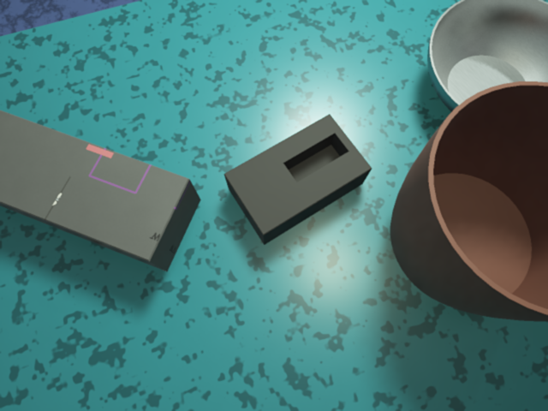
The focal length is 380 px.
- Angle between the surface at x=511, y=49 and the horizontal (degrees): 39
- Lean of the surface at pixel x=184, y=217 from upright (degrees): 0
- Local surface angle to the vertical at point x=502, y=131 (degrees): 5
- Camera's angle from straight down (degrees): 18
